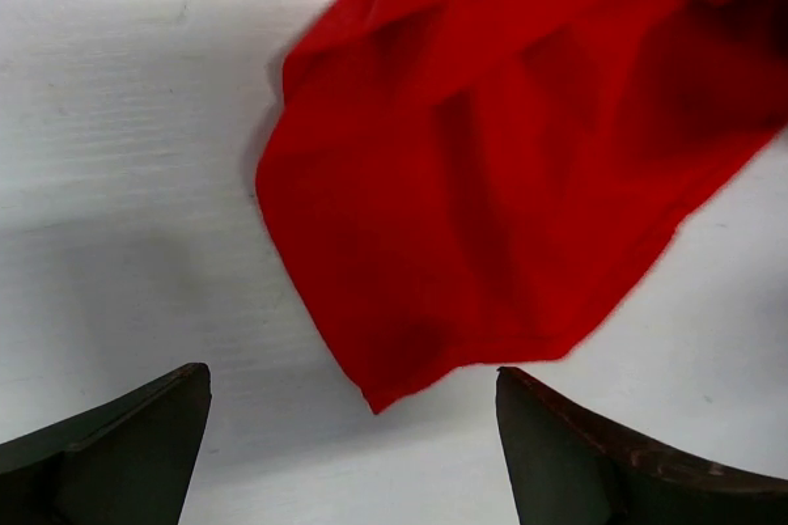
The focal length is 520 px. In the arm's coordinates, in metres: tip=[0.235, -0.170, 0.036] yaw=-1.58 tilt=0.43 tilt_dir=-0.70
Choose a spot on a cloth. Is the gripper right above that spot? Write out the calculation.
Cloth: pixel (481, 166)
Spot straight below the gripper: (330, 329)
Offset right in the picture ~ 0.047 m
Offset up in the picture ~ 0.051 m
Picture right, in the arm's axes = (cos(yaw), sin(yaw)) = (cos(-1.58), sin(-1.58)) = (-0.009, -1.000)
Picture up, in the arm's axes = (-sin(yaw), cos(yaw)) = (1.000, -0.009)
Move = offset right * picture right + offset up * picture up = 0.047 * (-0.009, -1.000) + 0.051 * (1.000, -0.009) = (0.051, -0.047) m
Target = tip + move = (0.235, -0.170) + (0.051, -0.047) = (0.286, -0.217) m
Length of the move = sqrt(0.051**2 + (-0.047)**2) = 0.069 m
Lined up (within 0.02 m)? 0.069 >= 0.02, so no
